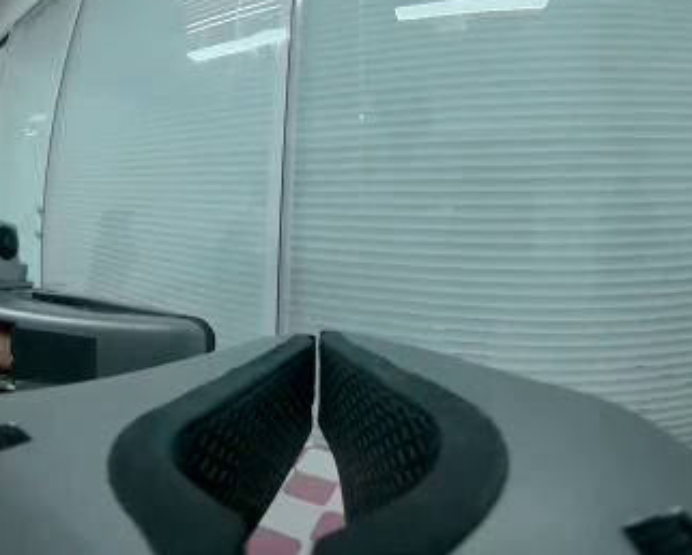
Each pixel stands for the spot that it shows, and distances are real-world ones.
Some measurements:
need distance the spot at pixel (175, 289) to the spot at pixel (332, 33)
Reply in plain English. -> About 736 mm apart.
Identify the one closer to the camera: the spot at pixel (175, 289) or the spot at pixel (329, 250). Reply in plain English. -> It's the spot at pixel (329, 250).
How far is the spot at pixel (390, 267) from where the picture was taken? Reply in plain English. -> Around 619 mm.
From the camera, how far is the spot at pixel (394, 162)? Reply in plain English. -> It's roughly 582 mm from the lens.
